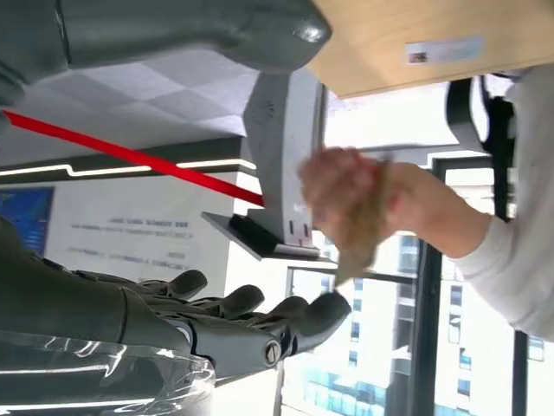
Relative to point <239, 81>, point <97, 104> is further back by 0.47 m.
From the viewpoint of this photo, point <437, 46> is 0.47 m away.
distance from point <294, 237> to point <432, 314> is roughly 2.32 m
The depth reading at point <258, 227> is 1.26 m.
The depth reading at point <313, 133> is 1.43 m.
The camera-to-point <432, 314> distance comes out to 3.11 m.
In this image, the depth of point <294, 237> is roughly 1.27 m.
